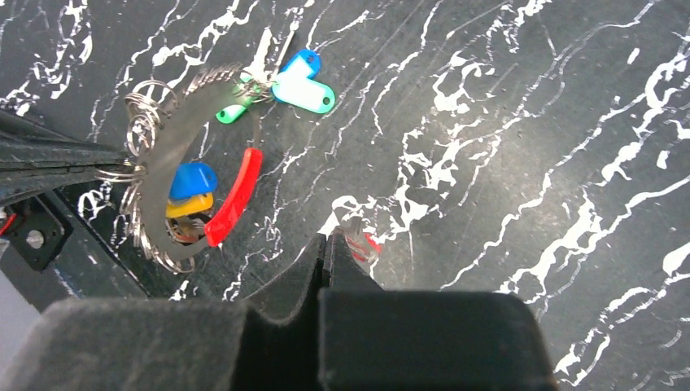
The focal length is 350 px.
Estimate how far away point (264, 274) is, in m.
0.309
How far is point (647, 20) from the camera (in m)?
0.220
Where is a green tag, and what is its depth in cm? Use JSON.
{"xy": [300, 91], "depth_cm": 27.3}
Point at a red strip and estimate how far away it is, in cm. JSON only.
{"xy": [219, 227], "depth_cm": 23.8}
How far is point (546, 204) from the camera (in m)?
0.245
